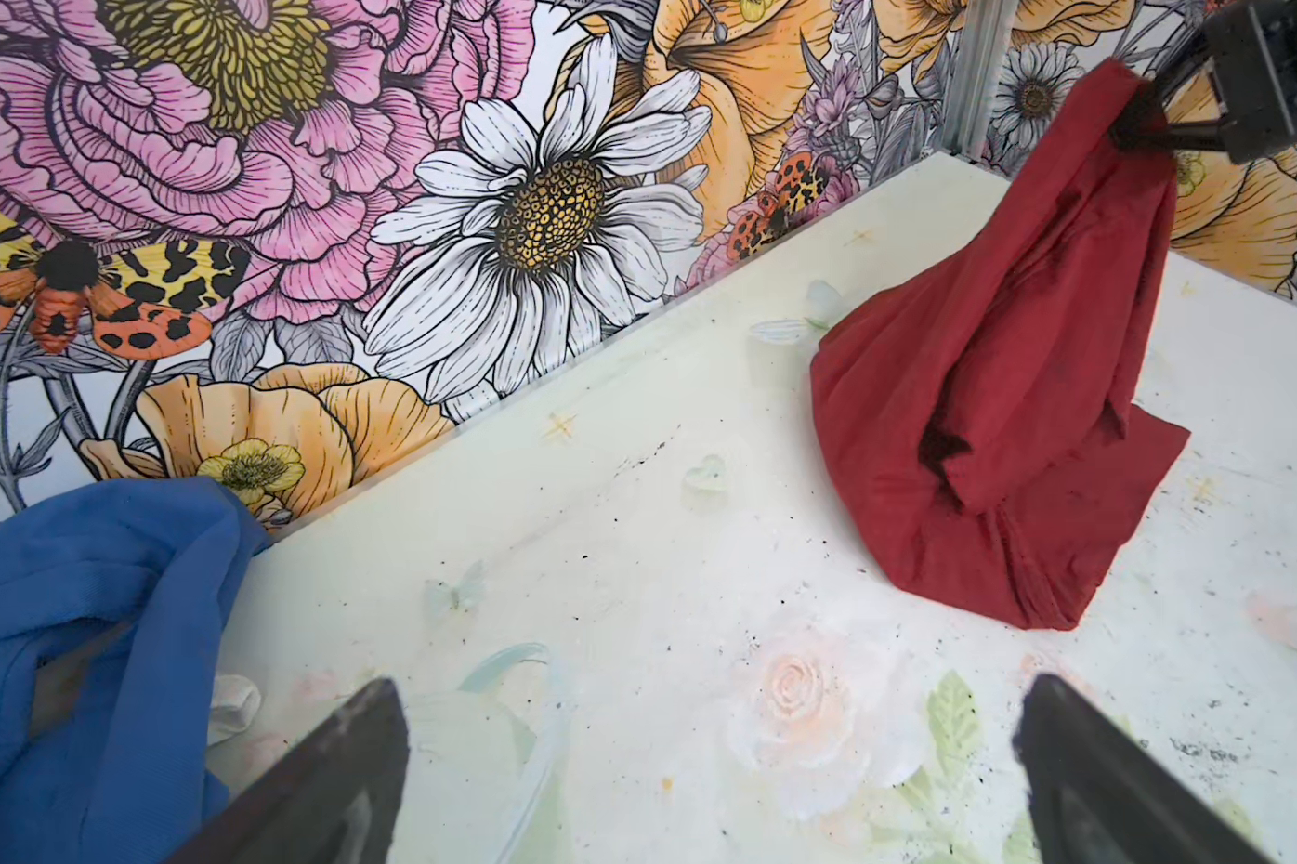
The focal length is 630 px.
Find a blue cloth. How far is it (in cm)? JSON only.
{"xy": [5, 831], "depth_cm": 29.8}
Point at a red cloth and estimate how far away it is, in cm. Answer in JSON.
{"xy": [995, 456], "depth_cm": 40.9}
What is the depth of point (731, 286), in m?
0.644
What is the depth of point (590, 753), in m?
0.365
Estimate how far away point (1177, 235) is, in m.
0.702
